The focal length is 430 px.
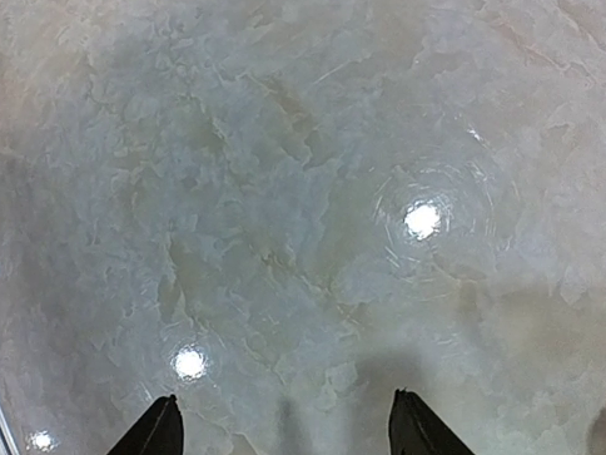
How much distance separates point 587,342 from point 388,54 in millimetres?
200

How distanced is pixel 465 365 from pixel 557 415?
0.062m

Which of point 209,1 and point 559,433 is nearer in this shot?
point 559,433

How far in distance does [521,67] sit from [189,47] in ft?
0.727

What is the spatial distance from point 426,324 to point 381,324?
23 mm

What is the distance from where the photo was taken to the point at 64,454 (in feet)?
0.814

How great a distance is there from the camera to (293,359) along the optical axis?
0.736ft

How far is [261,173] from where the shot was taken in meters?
0.247

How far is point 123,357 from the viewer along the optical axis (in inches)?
9.80

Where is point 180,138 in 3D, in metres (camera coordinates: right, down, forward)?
(-0.079, -0.057, 0.265)

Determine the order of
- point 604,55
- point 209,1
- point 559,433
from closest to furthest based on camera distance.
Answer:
point 559,433 < point 604,55 < point 209,1

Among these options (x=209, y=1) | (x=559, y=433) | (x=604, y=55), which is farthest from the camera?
(x=209, y=1)

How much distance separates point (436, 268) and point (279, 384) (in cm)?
10.4

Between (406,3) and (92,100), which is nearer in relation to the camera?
(406,3)

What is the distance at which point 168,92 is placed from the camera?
274 mm

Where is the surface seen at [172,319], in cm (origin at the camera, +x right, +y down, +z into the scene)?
(-7.8, 5.6, 24.5)

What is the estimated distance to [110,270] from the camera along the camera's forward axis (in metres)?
0.261

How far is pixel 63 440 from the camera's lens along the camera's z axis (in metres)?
0.250

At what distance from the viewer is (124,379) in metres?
0.246

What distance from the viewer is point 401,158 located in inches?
9.00

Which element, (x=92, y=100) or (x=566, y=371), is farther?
(x=92, y=100)

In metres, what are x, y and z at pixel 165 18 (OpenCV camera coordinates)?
(-0.105, -0.160, 0.289)

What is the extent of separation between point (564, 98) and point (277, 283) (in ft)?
0.649
